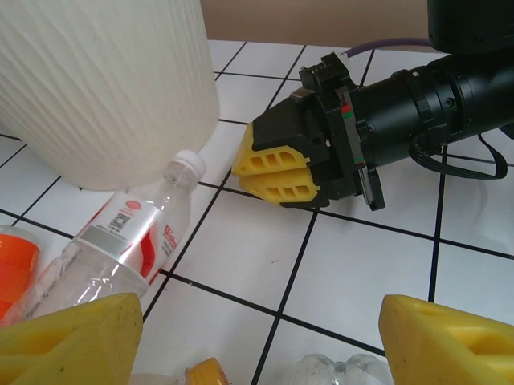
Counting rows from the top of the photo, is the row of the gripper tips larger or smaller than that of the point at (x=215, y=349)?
smaller
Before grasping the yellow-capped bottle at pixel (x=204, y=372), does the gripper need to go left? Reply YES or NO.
YES
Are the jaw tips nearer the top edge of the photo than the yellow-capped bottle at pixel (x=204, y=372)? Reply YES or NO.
YES
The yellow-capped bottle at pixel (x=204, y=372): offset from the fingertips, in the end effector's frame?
left: 0.031 m, down: 0.100 m, forward: 0.048 m
